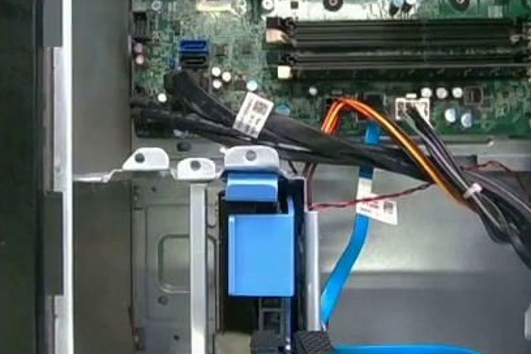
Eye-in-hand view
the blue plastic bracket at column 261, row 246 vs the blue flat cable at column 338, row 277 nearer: the blue plastic bracket
